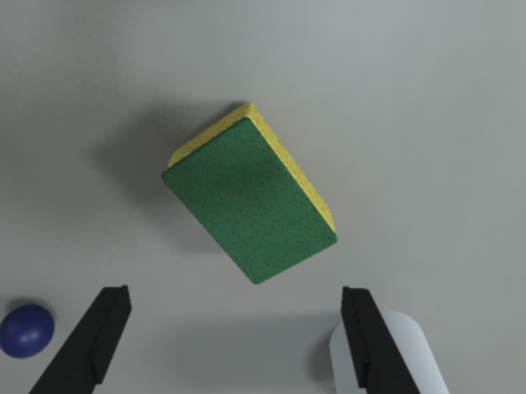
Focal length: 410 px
**Is the target, the ball at <26, 331>, left or right of where the fingers are?**
Left.

**Is the point at <270, 102> sitting left or right of the fingertips?**
Right.

**How far must I translate sideways so my jaws align with the sponge at <250, 195>?**
Right 0.2 centimeters.

**In gripper coordinates, how is the point at <264, 393> offset from the fingertips?**
Right 1.3 centimeters, down 24.2 centimeters, forward 15.0 centimeters.

